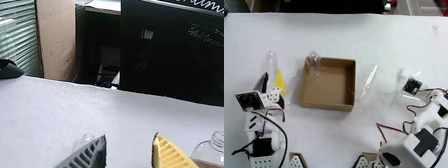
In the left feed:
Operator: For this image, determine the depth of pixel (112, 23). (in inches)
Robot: ~69.3 in
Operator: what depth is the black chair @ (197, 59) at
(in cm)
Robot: ~54.2 cm
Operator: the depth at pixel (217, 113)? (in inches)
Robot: ~17.7 in
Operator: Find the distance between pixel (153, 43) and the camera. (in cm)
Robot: ~54.3 cm
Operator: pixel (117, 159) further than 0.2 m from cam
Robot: yes
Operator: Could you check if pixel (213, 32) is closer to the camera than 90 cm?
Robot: yes
